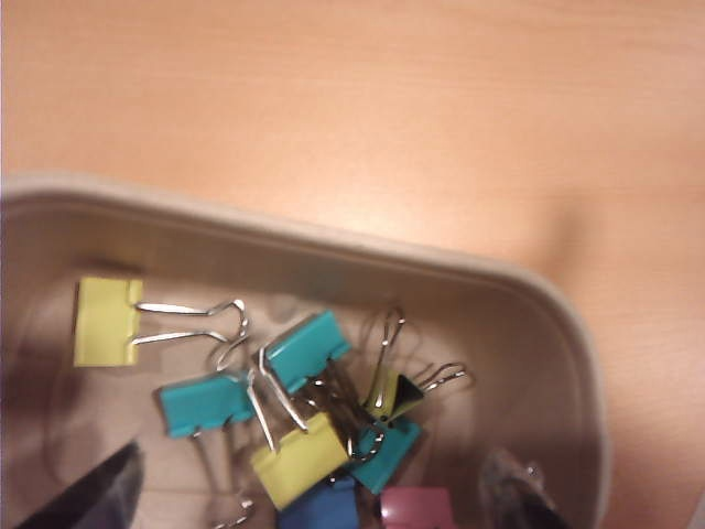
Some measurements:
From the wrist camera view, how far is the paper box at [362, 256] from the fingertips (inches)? I'd put it at 2.7 inches.
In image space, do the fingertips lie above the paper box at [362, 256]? No.
